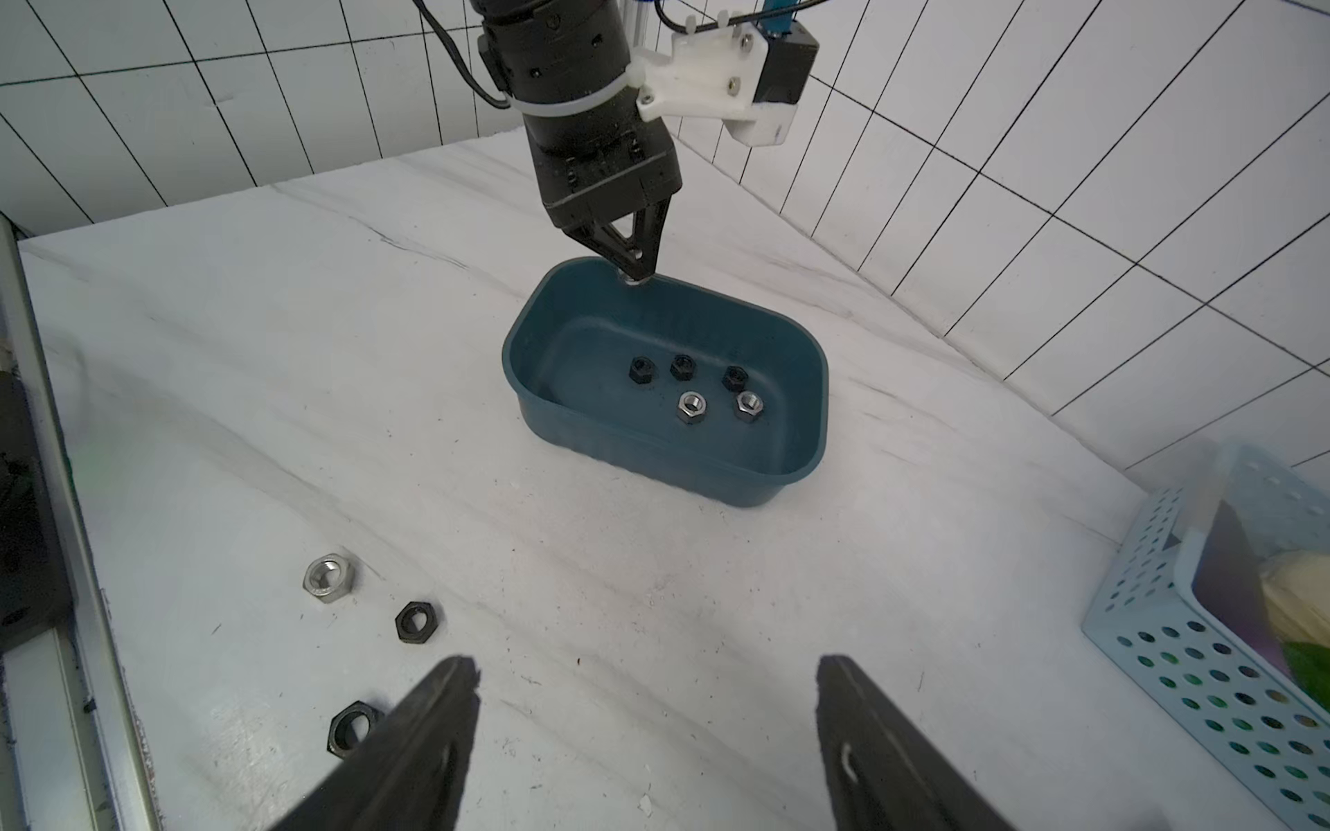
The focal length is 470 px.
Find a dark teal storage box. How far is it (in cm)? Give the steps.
Pixel: (593, 321)
Opposite edges: (638, 472), (700, 288)
Size in the image = √((700 - 638)² + (472 - 288)²) = 194 px
Physical size ≈ 17.0 cm
Distance from the camera = focal length · physical size / size in the image = 470 · 17.0 / 194 = 41.2 cm
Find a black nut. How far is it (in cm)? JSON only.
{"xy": [413, 633], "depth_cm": 28.0}
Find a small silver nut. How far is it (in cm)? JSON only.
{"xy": [330, 575], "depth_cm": 29.7}
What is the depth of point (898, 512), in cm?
39.3
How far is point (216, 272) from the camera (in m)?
0.423
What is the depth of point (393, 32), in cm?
53.3
